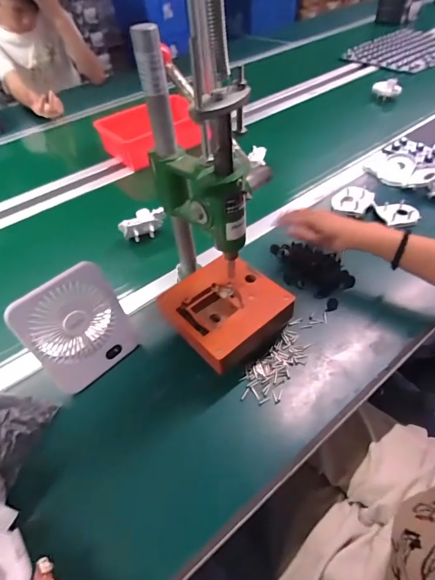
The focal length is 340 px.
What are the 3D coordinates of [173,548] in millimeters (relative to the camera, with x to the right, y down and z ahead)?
(-58, 336, 446)

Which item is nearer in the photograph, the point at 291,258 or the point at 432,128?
the point at 291,258

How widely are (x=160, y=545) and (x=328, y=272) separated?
478mm

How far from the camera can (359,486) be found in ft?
1.69

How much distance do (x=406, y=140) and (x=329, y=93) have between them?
0.51 metres

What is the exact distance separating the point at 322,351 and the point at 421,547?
0.25 m

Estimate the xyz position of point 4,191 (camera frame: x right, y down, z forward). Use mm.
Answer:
(-784, -361, 1261)

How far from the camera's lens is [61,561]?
1.305 ft

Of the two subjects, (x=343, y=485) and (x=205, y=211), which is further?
(x=343, y=485)

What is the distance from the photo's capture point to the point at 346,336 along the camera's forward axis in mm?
531

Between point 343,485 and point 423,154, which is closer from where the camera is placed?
point 343,485

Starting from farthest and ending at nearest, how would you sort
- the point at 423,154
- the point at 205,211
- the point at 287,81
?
the point at 287,81 → the point at 423,154 → the point at 205,211

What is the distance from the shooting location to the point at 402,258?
0.52m

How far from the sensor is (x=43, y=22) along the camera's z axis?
1.25 metres

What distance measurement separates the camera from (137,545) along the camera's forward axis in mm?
435

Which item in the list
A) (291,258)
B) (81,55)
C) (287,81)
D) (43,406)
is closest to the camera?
(43,406)

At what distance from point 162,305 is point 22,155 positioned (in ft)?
3.44

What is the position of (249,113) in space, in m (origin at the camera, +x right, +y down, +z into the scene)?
(0.107, -0.582, 1.135)

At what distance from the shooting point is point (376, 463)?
0.51 meters

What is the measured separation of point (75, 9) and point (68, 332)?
2594mm

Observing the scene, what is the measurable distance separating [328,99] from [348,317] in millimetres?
1001

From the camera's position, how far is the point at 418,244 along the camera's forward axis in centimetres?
50.2

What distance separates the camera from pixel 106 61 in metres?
2.31
